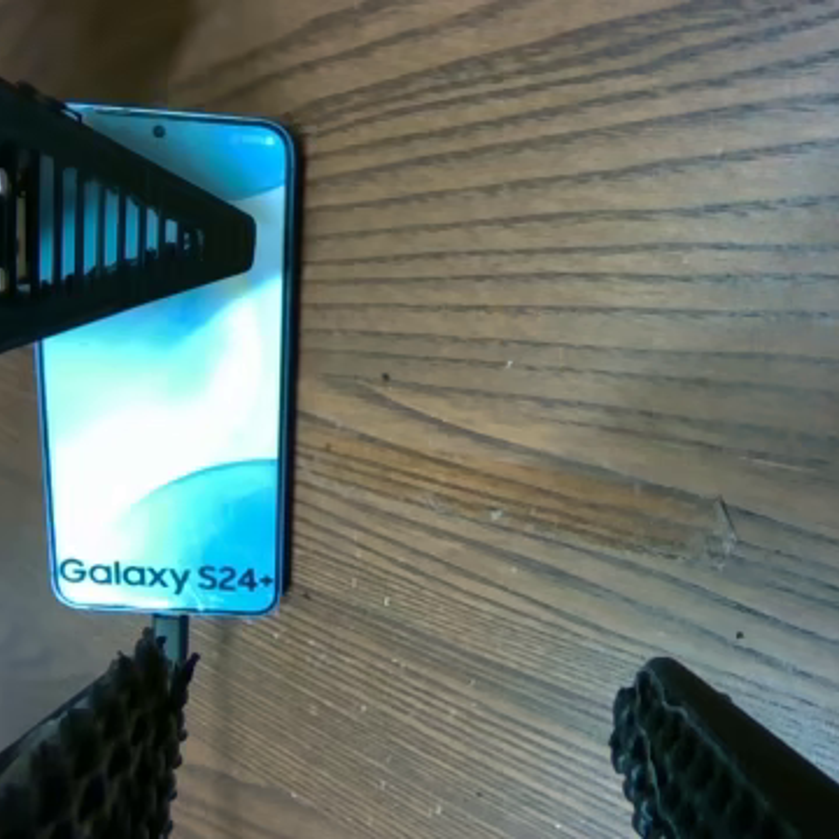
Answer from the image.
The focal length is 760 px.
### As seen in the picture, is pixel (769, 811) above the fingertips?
No.

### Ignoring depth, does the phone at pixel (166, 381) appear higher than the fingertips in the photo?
Yes.

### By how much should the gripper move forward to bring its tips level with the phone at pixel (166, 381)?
Around 14.5 centimetres to go.

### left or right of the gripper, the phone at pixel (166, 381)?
Left!

